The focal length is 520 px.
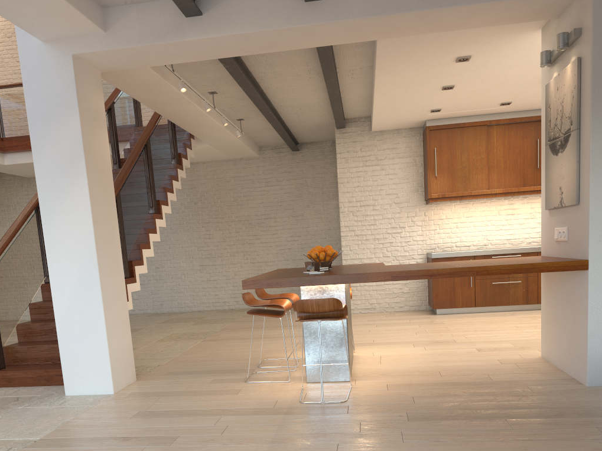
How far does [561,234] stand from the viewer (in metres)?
4.12

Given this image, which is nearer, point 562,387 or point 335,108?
point 562,387

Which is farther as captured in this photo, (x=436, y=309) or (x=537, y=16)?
(x=436, y=309)

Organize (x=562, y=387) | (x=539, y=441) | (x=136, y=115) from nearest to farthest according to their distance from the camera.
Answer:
(x=539, y=441)
(x=562, y=387)
(x=136, y=115)

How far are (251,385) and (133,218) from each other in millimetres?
2873

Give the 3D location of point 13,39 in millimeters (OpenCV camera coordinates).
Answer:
(-5544, -3506, 10760)

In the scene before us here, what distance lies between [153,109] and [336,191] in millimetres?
4256

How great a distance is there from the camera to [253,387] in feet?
13.6

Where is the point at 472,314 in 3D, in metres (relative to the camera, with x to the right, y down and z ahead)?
(2.48, 1.28, 7.32)

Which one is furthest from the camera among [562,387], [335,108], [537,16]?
[335,108]

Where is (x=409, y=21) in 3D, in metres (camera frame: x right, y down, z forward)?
(0.80, -1.49, 4.17)

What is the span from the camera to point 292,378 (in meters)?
4.38

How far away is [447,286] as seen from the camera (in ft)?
24.6

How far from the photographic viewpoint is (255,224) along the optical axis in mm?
10071

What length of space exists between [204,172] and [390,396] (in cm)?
738

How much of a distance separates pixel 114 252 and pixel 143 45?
5.52 ft

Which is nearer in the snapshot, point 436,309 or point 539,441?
point 539,441

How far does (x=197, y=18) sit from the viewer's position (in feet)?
13.8

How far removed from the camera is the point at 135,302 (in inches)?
407

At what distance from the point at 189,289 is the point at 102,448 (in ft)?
24.0

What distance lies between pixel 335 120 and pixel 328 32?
11.6ft

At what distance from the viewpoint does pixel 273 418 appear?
3315 millimetres

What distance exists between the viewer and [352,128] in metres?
8.34
